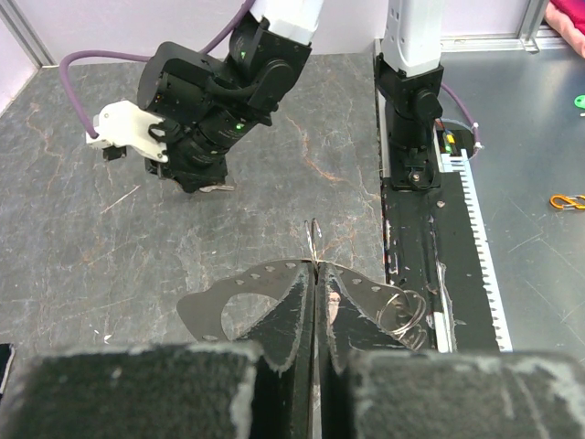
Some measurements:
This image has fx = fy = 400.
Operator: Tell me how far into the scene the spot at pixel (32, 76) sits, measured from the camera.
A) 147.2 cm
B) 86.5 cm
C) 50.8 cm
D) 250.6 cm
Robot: B) 86.5 cm
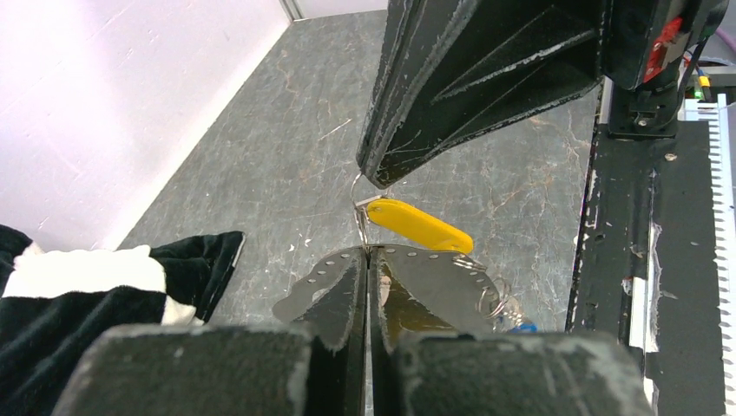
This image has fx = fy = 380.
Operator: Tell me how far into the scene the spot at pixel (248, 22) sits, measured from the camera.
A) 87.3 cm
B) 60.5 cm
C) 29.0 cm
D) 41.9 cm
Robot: A) 87.3 cm
